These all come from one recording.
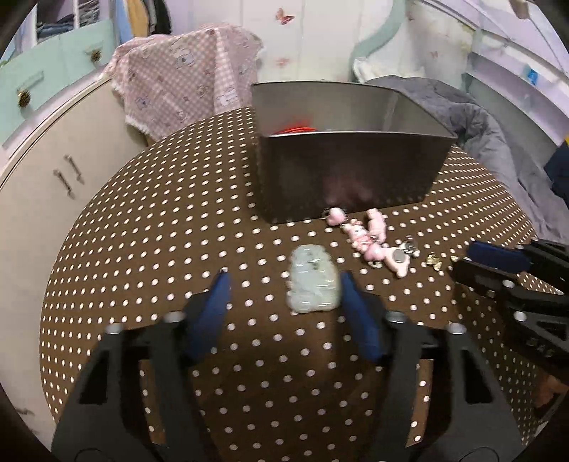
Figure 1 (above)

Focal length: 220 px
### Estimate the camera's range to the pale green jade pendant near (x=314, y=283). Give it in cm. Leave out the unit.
11.5

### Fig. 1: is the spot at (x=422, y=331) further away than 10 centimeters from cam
no

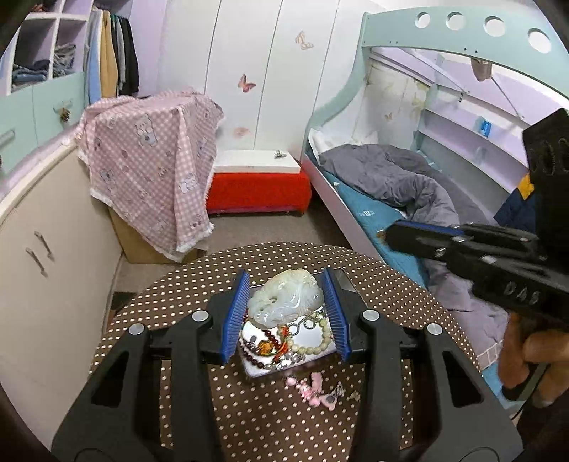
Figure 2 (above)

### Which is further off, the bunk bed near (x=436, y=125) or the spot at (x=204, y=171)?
bunk bed near (x=436, y=125)

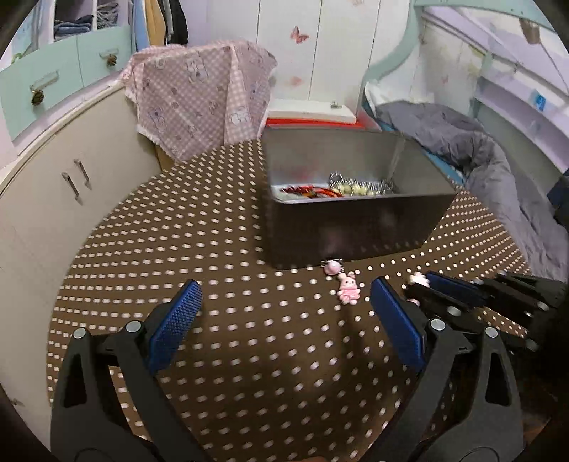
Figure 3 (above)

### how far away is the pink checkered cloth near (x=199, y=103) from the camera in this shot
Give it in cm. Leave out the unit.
73.5

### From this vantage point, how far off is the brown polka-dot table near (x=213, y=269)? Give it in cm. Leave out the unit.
15.4

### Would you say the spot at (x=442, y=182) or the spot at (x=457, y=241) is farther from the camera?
spot at (x=457, y=241)

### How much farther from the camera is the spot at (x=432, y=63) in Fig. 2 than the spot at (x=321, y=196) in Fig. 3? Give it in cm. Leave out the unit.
74.3

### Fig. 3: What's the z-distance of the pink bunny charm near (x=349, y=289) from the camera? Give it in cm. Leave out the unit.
14.2

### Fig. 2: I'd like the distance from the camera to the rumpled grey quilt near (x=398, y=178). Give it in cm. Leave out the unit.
108.1

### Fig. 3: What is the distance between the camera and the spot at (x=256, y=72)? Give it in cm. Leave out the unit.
97.5

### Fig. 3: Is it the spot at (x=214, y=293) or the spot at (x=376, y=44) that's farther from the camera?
spot at (x=376, y=44)

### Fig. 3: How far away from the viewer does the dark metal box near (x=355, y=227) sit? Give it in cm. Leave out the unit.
13.5

